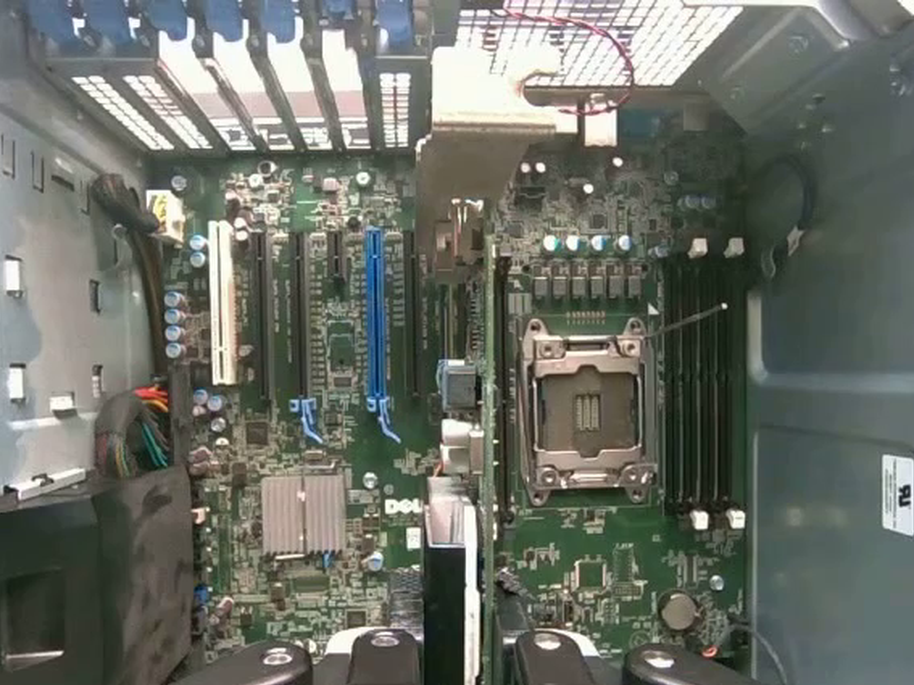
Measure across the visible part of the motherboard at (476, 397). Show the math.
True span ≈ 30.8 cm
Endpoints: (185, 413), (742, 383)
Span in the image = √((742 − 185)² + (413 − 383)²) = 558 px
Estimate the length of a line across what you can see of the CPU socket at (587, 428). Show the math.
True span ≈ 8.4 cm
Endpoints: (586, 336), (588, 488)
Span in the image = √((588 − 586)² + (488 − 336)²) = 152 px
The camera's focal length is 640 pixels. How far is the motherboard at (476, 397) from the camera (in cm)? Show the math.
Distance = focal length × true span ÷ span in the image = 640 × 30.8 ÷ 558 = 35.3 cm
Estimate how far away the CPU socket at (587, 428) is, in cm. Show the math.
Distance = focal length × true span ÷ span in the image = 640 × 8.4 ÷ 152 = 35.4 cm
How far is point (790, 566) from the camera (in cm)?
31.9
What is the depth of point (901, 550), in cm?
24.6
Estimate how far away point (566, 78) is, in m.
0.303
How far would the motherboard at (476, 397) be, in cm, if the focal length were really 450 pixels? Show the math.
Distance = focal length × true span ÷ span in the image = 450 × 30.8 ÷ 558 = 24.8 cm
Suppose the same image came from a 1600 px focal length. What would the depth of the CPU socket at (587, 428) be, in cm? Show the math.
Distance = focal length × true span ÷ span in the image = 1600 × 8.4 ÷ 152 = 88.4 cm
